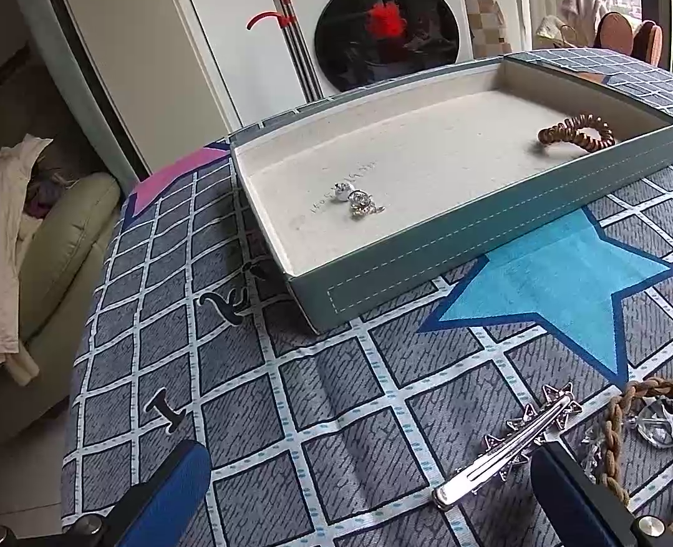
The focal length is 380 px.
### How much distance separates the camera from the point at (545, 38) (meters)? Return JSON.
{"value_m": 0.846}

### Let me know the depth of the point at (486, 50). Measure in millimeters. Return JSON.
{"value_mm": 1222}

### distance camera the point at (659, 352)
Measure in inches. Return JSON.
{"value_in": 4.4}

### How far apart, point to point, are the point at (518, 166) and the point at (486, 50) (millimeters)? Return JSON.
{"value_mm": 1348}

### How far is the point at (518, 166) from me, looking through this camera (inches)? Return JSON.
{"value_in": 8.9}

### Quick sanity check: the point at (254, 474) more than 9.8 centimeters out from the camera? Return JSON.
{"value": true}

